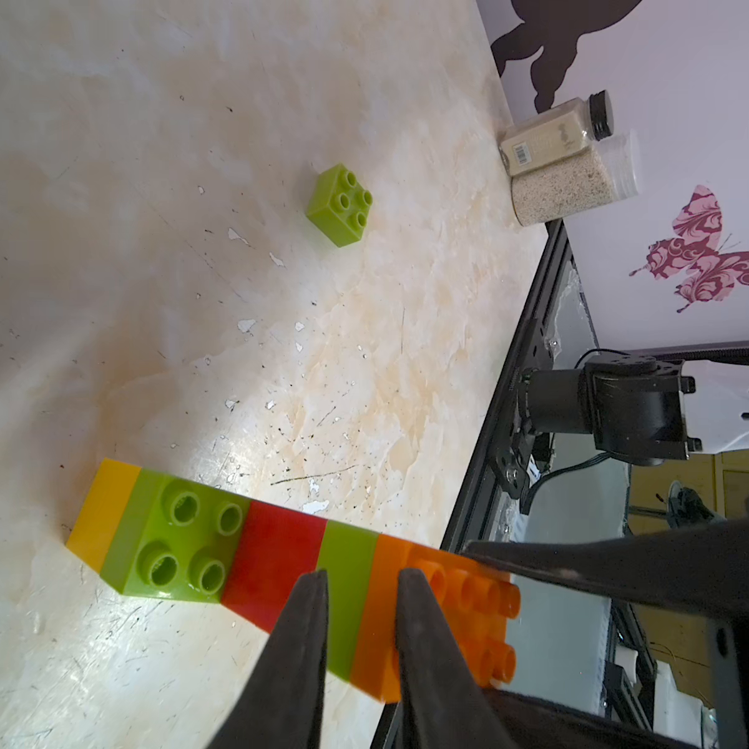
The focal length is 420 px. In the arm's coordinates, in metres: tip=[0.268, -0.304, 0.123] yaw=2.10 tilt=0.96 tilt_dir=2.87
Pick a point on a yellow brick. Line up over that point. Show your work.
Yellow brick: at (101, 513)
Going straight down, the gripper lands at: (218, 542)
Error right in the picture ~ -0.025 m
Error up in the picture ~ 0.007 m
Picture right, in the arm's axes = (cos(yaw), sin(yaw)) = (cos(2.10), sin(2.10)) = (-0.505, 0.863)
Picture up, in the arm's axes = (-sin(yaw), cos(yaw)) = (-0.863, -0.505)
Move = error right * picture right + error up * picture up = -0.025 * (-0.505, 0.863) + 0.007 * (-0.863, -0.505) = (0.007, -0.025) m
Goal = tip + move = (0.268, -0.304) + (0.007, -0.025) = (0.275, -0.329) m
Length of the move = sqrt(0.007**2 + (-0.025)**2) = 0.026 m
Lined up already (within 0.02 m)? 0.026 >= 0.02, so no
